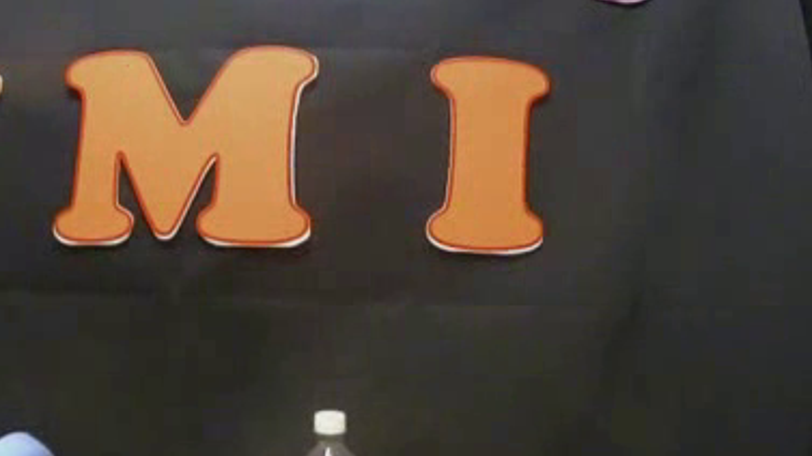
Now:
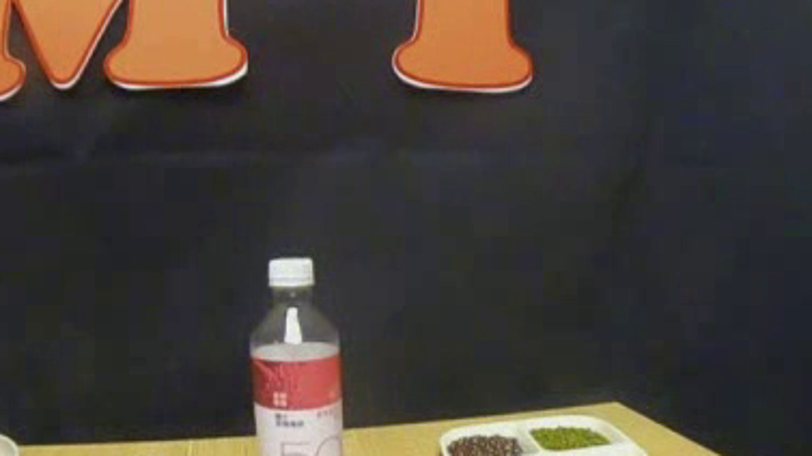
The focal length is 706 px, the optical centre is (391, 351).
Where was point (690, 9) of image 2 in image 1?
[686, 167]
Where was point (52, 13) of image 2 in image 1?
[153, 173]
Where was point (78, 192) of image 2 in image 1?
[175, 322]
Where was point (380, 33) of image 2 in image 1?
[417, 201]
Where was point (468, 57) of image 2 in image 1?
[489, 223]
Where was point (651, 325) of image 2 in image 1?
[636, 443]
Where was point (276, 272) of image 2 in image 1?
[319, 420]
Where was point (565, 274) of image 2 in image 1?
[563, 401]
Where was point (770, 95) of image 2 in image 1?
[753, 243]
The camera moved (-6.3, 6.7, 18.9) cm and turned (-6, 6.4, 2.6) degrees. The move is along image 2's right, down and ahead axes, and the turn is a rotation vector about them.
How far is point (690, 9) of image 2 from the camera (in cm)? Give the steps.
Same point in image 1: (686, 167)
Lens distortion: too large to triangulate
Estimated depth ≈ 68.7 cm
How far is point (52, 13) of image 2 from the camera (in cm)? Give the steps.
Same point in image 1: (153, 173)
Lens distortion: too large to triangulate
Estimated depth ≈ 59.8 cm
